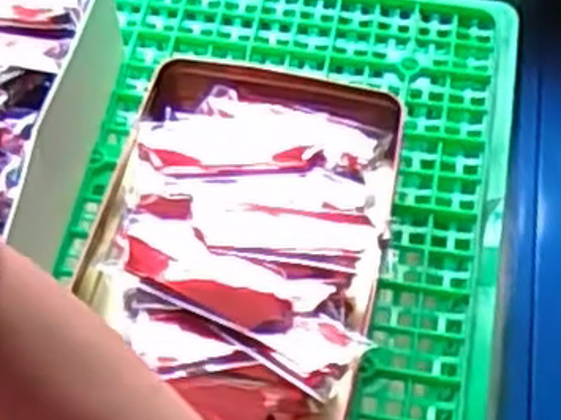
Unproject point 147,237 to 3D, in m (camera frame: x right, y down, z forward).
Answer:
(-0.096, 0.020, 0.719)

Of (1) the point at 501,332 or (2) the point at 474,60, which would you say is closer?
(2) the point at 474,60

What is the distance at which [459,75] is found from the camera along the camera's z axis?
2.818 ft

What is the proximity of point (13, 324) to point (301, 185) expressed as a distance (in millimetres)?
396

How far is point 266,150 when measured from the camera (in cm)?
78.3

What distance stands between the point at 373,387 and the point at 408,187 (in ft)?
0.568

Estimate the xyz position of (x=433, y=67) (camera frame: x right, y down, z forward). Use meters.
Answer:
(0.131, -0.123, 0.869)

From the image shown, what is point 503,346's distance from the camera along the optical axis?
1.155 metres

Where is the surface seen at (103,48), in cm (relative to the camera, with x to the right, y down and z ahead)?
(-13.8, -12.7, 77.4)

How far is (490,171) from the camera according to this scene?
31.72 inches

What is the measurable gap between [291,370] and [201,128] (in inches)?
8.70

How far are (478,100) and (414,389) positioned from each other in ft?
0.850

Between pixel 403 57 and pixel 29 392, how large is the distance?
0.565 metres

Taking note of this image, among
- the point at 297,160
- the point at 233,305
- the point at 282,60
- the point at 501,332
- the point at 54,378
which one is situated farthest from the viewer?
the point at 501,332

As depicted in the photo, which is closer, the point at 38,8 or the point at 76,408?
the point at 76,408

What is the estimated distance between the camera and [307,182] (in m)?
0.759

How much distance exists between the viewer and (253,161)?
777 mm

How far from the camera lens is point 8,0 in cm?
79.4

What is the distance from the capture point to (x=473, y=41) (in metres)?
0.876

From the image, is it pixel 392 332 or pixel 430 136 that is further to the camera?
pixel 430 136

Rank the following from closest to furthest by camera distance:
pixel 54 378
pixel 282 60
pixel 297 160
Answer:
1. pixel 54 378
2. pixel 297 160
3. pixel 282 60

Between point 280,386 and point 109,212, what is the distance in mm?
194

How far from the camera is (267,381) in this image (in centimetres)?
67.5
